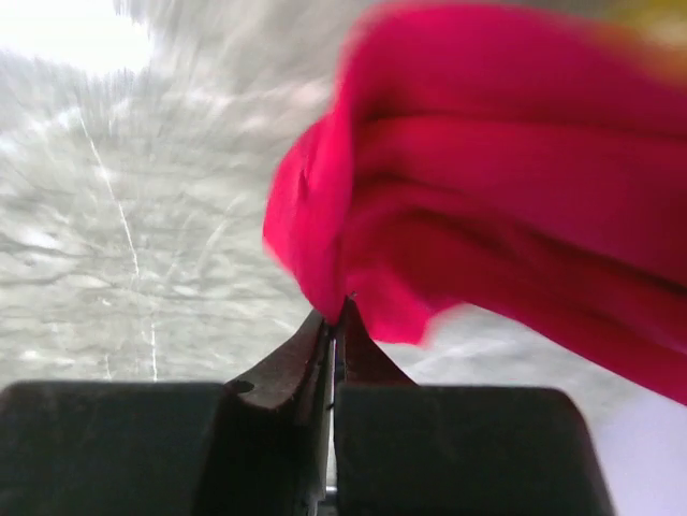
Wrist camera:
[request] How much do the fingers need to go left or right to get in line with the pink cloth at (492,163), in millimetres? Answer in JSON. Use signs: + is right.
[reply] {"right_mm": 53}
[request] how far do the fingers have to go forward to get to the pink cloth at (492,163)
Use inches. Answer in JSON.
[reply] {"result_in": 1.4}
